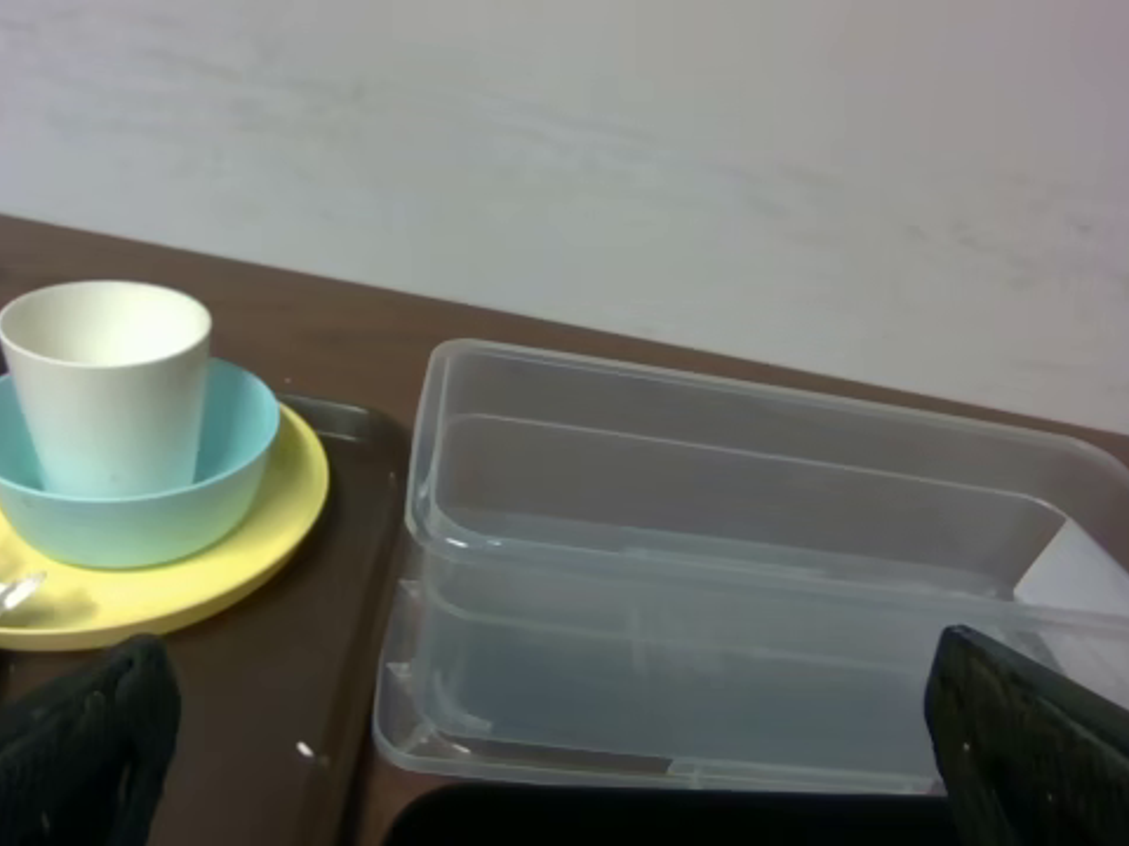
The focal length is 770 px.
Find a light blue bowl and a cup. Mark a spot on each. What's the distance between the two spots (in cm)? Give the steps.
Light blue bowl: at (123, 532), depth ~ 29.1 cm
Cup: at (102, 339), depth ~ 31.5 cm
Gap in the image plane ~ 8.0 cm
Depth gap = 31.5 - 29.1 = 2.4 cm
Distance = sqrt(gap in the image plane**2 + depth gap**2) = sqrt(8.0**2 + 2.4**2) = 8.4 cm
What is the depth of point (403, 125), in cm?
54.6
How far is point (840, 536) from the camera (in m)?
0.392
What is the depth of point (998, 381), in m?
0.627
